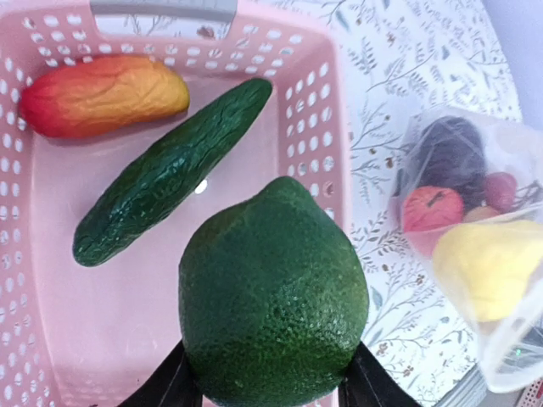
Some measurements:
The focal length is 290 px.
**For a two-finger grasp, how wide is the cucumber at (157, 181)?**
37 millimetres

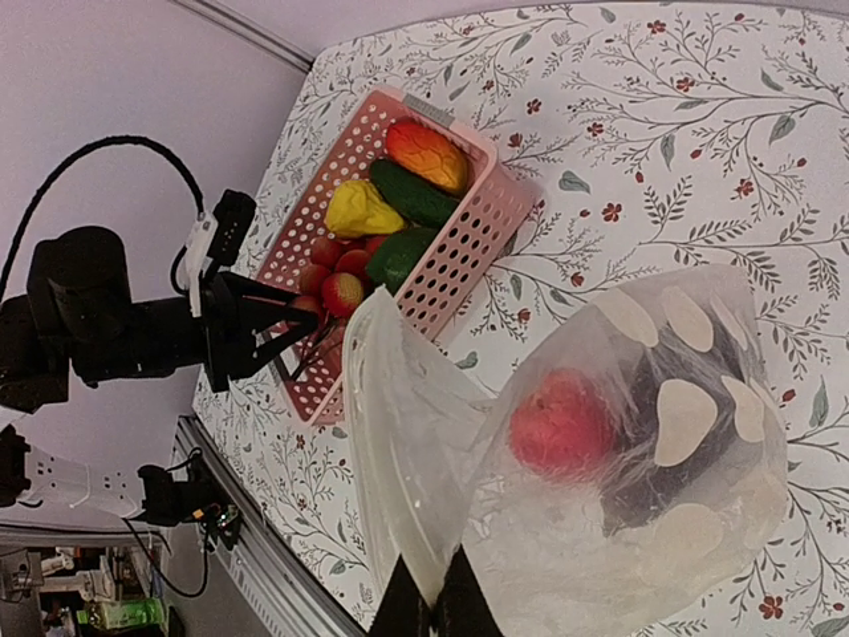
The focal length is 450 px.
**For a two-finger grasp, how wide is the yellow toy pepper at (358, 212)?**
63 millimetres

